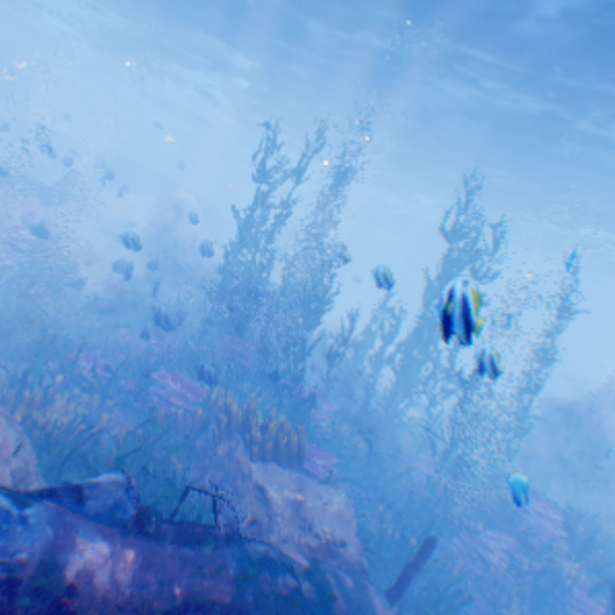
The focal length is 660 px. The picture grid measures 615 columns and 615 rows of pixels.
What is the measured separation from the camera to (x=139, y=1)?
2847 centimetres

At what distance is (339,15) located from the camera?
72.2 ft

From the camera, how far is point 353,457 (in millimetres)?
16504

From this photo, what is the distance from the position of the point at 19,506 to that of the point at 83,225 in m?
29.1

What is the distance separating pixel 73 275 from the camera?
74.7 feet

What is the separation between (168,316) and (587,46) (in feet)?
44.4

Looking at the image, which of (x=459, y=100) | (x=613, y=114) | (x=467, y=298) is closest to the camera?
(x=467, y=298)

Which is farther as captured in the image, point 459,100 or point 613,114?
point 459,100

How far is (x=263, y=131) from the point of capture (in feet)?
161

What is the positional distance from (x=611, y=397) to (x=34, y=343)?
22774 mm

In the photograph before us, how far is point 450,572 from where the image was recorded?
13.0 meters

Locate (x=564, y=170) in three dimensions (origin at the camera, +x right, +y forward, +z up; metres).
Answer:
(11.12, 30.34, 6.25)

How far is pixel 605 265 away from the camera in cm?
4946

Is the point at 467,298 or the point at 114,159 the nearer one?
the point at 467,298

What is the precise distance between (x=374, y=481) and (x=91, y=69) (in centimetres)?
4727

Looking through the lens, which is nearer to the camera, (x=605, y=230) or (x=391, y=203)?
(x=605, y=230)

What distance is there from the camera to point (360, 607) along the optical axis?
8227 mm

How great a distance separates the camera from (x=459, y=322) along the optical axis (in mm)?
4575

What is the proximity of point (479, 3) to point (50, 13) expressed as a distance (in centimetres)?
2994

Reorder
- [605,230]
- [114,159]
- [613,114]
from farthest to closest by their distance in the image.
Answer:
[114,159]
[605,230]
[613,114]

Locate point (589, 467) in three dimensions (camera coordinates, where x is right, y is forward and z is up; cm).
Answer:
(1050, 2761, -588)

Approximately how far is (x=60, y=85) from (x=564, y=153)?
5979cm

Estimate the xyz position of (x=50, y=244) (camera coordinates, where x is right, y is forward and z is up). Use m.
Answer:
(-8.46, 20.62, 2.11)
